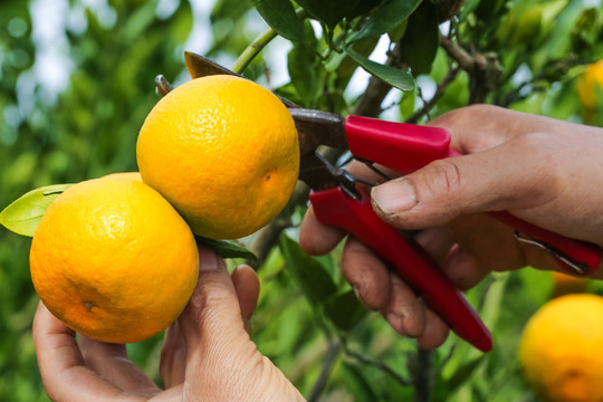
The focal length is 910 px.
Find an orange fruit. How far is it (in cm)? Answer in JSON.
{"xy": [113, 260], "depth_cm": 32.5}
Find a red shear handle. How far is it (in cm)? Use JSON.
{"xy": [434, 147], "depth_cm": 38.7}
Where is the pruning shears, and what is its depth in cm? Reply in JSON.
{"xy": [369, 227], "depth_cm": 43.9}
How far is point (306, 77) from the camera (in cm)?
42.4
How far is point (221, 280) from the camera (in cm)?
36.6
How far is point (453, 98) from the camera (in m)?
0.518
